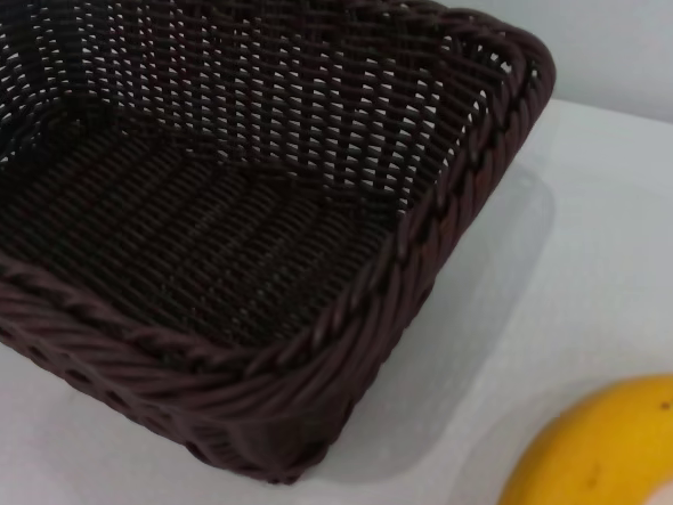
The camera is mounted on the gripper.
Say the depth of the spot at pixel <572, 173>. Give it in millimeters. 373 millimeters, roughly.
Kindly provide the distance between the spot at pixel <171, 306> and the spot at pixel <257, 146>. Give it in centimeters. Roughly 9.8 centimeters in a straight line.
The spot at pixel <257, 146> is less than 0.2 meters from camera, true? No.
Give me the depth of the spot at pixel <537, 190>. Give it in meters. Looks like 0.365 meters.
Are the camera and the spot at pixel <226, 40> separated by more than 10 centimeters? Yes.
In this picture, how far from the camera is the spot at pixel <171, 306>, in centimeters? Approximately 31.4 centimeters.
